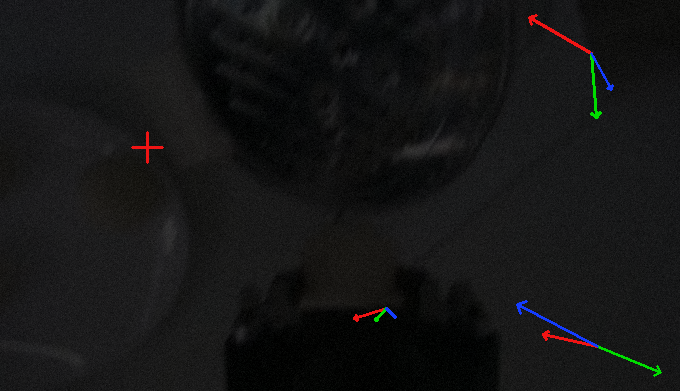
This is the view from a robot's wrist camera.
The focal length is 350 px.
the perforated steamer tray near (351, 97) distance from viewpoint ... 35.0 centimeters
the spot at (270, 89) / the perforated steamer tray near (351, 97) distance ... 8.0 centimeters
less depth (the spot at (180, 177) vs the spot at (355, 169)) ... the spot at (355, 169)
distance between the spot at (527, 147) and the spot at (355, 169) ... 43.7 centimeters
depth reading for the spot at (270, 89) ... 32.2 centimeters
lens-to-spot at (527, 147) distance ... 64.4 centimeters
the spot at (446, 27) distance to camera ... 37.1 centimeters
